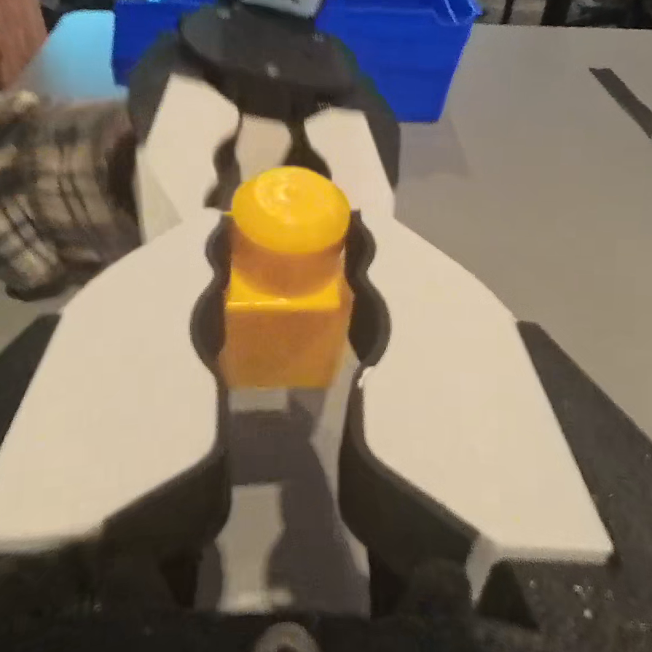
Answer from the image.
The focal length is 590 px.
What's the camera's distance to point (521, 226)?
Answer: 42.6 centimeters
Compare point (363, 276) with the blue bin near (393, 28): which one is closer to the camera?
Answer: Point (363, 276)
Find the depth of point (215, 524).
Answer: 8.0 centimeters
